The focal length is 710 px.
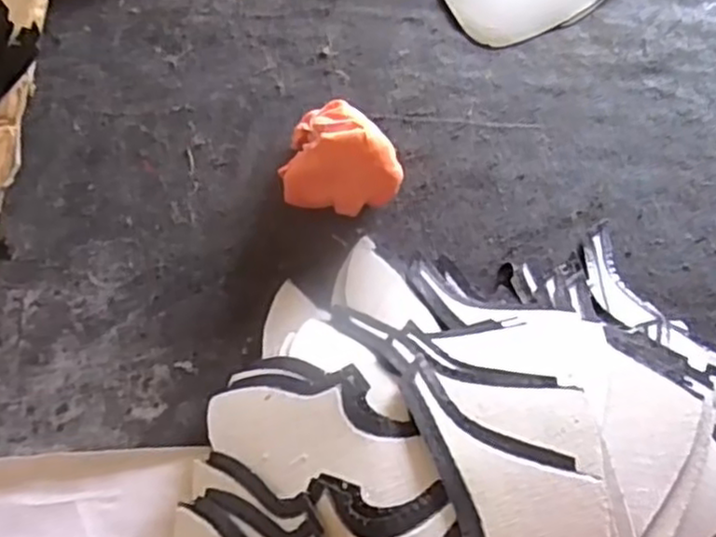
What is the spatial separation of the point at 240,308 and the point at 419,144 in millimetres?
155

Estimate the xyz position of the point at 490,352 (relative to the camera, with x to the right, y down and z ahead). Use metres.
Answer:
(0.062, 0.039, 0.329)

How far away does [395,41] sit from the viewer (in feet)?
1.66

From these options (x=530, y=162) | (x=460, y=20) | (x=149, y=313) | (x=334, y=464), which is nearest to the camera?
(x=334, y=464)

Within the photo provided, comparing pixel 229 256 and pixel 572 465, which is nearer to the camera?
pixel 572 465

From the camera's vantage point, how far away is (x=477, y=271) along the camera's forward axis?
403 millimetres

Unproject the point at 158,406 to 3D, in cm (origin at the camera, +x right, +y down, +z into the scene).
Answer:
(-10.0, 6.9, 37.2)

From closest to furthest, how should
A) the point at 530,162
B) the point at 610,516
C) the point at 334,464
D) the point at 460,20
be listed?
1. the point at 610,516
2. the point at 334,464
3. the point at 530,162
4. the point at 460,20

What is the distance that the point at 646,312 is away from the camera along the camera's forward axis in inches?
14.75

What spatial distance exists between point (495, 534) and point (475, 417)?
48mm

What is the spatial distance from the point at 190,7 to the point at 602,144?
1.031 feet

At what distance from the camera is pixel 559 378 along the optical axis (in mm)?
304

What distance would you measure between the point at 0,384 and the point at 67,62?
23.2cm

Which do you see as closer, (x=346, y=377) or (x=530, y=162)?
(x=346, y=377)

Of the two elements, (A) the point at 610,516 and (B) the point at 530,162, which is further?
(B) the point at 530,162

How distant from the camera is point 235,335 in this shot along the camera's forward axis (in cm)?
39.0

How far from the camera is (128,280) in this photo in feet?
1.34

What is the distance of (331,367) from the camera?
0.33 metres

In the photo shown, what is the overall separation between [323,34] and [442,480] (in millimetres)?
346

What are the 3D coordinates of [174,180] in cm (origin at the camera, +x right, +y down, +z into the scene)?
(-11.1, -5.4, 44.3)

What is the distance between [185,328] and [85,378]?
5.4 centimetres

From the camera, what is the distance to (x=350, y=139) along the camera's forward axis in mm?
384

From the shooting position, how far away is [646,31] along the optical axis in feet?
1.68
